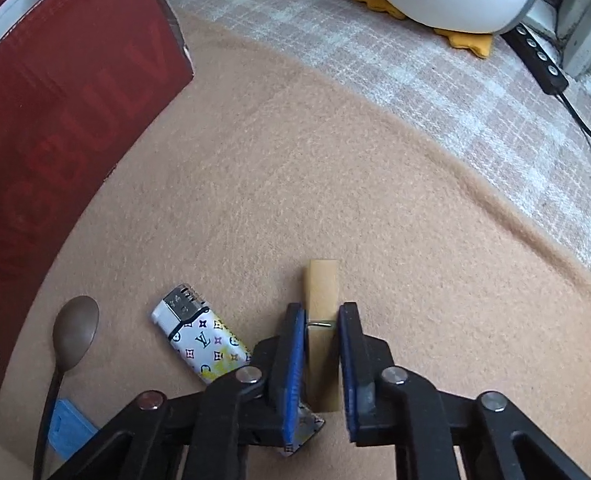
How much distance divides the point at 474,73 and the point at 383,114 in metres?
0.08

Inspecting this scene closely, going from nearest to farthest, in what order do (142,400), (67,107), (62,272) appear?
(142,400) → (67,107) → (62,272)

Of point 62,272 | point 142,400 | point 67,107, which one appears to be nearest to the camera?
point 142,400

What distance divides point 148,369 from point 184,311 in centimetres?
3.8

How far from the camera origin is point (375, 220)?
138mm

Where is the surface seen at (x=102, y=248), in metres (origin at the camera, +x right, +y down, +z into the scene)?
(-0.102, 0.005, 0.148)

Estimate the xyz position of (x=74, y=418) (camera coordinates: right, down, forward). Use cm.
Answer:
(-11.8, 9.3, 12.0)

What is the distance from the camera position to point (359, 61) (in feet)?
0.55

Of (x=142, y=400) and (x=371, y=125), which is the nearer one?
(x=142, y=400)

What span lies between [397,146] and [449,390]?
0.381 ft

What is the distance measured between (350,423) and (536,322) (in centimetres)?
11.0

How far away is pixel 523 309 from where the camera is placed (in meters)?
0.12

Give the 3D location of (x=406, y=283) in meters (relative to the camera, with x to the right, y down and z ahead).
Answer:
(0.046, 0.019, 0.129)

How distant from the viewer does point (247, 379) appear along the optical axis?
7.8cm

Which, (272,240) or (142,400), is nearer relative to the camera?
(142,400)

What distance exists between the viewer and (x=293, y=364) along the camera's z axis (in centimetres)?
8.6

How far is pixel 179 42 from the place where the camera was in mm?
145

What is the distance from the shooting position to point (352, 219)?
13.9cm

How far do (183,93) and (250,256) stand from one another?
0.11 metres

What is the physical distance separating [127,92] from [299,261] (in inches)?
4.85

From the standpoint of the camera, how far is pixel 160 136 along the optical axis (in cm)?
16.4

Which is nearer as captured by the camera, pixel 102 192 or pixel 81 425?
pixel 81 425

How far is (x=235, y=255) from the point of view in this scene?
14.0 centimetres
